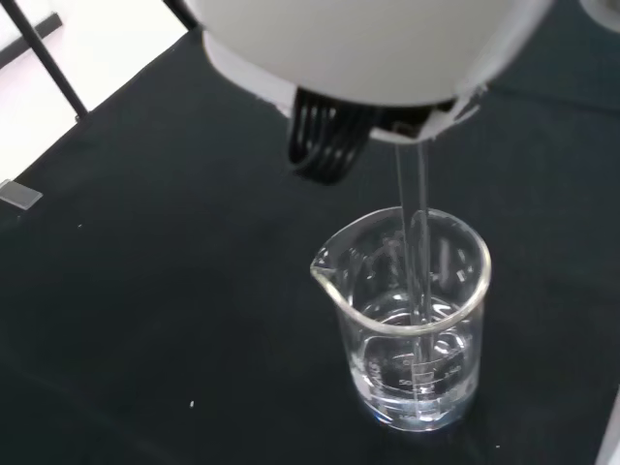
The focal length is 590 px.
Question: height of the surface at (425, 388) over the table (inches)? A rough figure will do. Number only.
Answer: 2

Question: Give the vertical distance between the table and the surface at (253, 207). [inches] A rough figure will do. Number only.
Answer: 0

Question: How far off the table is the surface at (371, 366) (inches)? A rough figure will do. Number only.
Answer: 2

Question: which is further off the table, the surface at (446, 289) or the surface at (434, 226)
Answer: surface at (434, 226)

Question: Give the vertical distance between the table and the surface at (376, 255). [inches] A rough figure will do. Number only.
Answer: 3

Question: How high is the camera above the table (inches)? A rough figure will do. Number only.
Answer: 11

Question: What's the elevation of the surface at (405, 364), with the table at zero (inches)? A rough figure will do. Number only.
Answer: 3

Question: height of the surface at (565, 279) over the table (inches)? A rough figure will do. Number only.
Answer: 0

